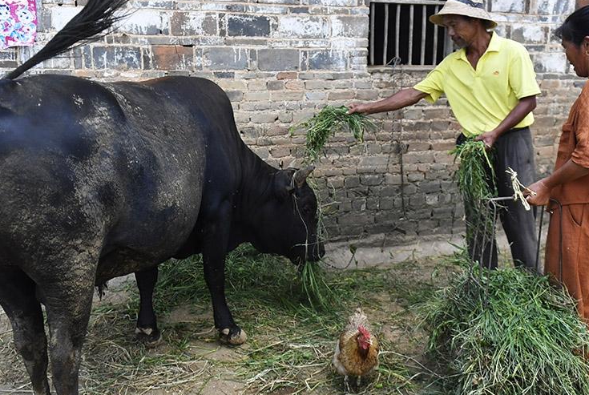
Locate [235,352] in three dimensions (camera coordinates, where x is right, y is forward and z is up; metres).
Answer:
(-0.40, 3.89, -1.04)

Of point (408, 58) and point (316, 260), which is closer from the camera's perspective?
point (316, 260)

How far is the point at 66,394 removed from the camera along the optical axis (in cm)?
270

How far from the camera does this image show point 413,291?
495cm

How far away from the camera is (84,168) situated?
2.57 meters

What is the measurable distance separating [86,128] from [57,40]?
0.50 metres

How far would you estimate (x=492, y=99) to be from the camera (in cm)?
400

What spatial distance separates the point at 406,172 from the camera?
6.14 metres

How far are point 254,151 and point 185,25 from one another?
51.2 inches

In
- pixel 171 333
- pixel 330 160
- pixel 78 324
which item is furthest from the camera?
pixel 330 160

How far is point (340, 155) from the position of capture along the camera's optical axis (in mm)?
5876

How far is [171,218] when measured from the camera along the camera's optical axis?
124 inches

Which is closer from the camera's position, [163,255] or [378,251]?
[163,255]

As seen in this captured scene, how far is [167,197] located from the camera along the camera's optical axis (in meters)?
3.10

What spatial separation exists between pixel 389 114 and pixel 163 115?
316cm

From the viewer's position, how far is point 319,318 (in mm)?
4289

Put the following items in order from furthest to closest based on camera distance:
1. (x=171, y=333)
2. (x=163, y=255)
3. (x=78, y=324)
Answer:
(x=171, y=333) → (x=163, y=255) → (x=78, y=324)

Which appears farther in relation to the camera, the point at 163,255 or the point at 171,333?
the point at 171,333

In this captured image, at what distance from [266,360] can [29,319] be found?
1507 mm

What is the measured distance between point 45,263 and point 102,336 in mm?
1751

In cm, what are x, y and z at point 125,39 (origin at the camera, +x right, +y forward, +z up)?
(-147, 505, 137)

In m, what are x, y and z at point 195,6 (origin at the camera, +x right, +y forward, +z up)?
(-0.88, 5.18, 1.70)

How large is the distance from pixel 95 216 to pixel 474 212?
7.36ft
